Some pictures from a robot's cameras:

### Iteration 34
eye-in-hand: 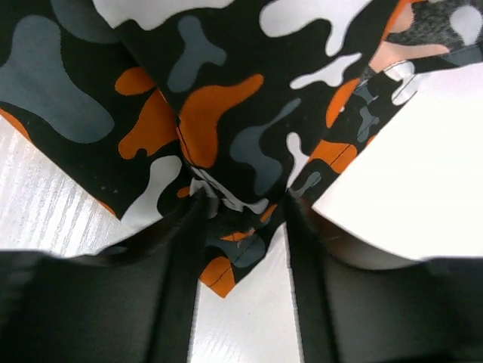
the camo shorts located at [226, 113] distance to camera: 0.113 m.
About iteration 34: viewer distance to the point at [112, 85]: 0.126 m.
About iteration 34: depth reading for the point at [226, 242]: 0.142 m.

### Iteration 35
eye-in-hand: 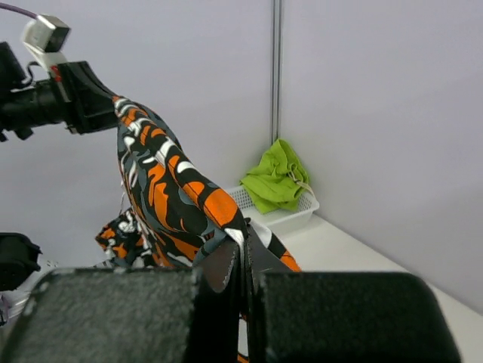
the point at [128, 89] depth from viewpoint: 0.806 m.
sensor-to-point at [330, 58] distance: 0.867 m.
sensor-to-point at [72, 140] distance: 0.770 m.

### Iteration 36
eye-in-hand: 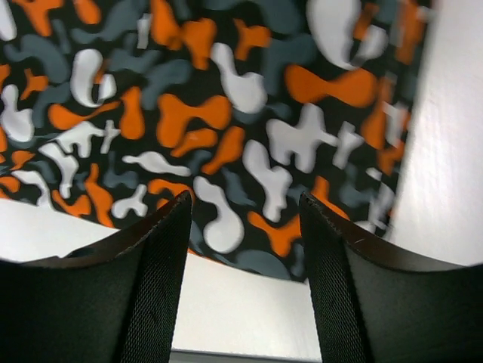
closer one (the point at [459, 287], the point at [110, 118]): The point at [459, 287].
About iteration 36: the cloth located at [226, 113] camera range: 0.252 m.
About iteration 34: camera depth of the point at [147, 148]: 0.137 m.
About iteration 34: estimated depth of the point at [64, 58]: 0.119 m.
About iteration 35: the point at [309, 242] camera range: 1.029 m.
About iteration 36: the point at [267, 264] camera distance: 0.282 m.
